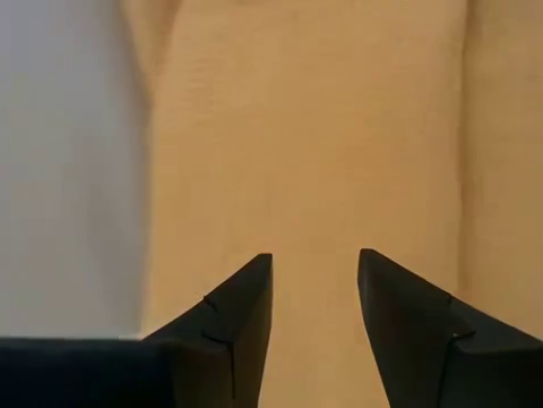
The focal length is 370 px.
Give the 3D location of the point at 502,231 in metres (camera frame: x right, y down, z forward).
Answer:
(0.092, 0.011, 0.142)

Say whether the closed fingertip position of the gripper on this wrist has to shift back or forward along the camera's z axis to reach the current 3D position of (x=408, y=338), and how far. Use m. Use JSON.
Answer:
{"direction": "back", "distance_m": 0.037}

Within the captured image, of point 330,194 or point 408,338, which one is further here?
point 330,194

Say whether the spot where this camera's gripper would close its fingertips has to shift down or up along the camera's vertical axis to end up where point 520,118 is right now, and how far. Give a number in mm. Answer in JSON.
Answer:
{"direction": "up", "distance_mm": 54}

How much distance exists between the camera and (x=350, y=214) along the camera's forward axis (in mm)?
185

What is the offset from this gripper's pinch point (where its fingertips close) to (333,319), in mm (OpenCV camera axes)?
(18, 40, 80)

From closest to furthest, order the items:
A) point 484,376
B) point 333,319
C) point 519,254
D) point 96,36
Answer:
point 484,376
point 519,254
point 333,319
point 96,36

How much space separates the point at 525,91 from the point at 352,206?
8.7cm

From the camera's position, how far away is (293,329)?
205mm

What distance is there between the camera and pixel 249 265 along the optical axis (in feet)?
0.32

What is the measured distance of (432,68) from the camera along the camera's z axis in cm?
16.2

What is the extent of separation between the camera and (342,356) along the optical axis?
0.18 metres

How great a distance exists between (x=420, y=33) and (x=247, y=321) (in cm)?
15.8

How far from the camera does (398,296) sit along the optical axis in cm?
7.7

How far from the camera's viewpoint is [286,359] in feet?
0.68

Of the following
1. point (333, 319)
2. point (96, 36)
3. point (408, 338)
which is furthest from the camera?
point (96, 36)

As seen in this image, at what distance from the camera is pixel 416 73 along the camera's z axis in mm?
166

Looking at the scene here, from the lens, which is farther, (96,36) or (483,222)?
(96,36)

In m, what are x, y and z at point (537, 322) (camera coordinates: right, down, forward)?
(0.101, 0.045, 0.133)

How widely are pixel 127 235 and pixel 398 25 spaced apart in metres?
0.20

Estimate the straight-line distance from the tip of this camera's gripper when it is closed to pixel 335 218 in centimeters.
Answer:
8.5

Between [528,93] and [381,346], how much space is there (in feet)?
0.39

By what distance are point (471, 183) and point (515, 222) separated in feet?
0.07

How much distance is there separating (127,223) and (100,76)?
3.89 inches

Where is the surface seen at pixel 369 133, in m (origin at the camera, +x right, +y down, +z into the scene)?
(0.049, -0.035, 0.180)

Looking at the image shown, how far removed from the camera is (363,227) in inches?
7.08

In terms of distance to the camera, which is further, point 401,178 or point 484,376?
point 401,178
